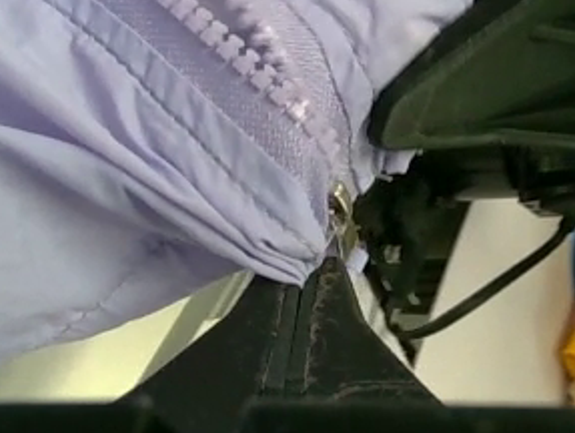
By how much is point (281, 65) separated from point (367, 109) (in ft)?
0.07

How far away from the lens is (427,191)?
0.47 meters

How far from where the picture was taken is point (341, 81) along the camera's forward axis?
0.439 feet

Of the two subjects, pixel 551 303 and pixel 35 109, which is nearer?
pixel 35 109

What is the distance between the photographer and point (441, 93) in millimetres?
141

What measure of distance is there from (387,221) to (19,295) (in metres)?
0.32

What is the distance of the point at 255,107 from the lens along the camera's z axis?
123 millimetres

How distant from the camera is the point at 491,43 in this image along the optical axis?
14.0cm

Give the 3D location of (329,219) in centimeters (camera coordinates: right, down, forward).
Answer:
(0.7, 0.0, 12.8)

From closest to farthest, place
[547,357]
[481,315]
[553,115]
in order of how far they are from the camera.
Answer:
[553,115] < [481,315] < [547,357]

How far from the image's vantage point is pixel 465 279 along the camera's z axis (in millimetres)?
543

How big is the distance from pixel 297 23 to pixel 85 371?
188 mm

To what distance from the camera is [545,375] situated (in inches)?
26.73

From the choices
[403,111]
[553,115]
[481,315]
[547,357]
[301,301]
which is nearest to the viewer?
[301,301]

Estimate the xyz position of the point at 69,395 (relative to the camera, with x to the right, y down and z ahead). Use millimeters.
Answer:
(-74, 61, 276)

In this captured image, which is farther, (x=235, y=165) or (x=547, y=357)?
(x=547, y=357)

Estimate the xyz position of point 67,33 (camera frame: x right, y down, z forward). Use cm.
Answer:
(-3.4, -2.8, 12.2)

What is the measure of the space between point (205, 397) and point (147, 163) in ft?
0.16

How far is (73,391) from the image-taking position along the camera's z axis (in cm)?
27.7

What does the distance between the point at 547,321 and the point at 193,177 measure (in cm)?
62.2

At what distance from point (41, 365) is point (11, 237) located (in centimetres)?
14.7

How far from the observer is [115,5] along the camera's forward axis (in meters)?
0.12
